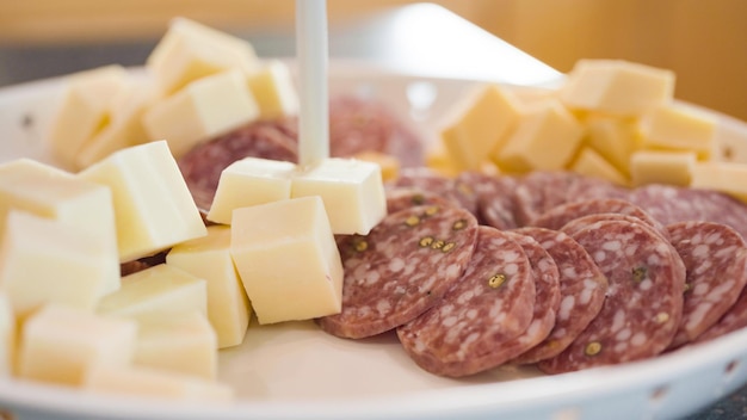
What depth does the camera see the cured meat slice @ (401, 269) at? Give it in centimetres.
It's 27.7 centimetres away.
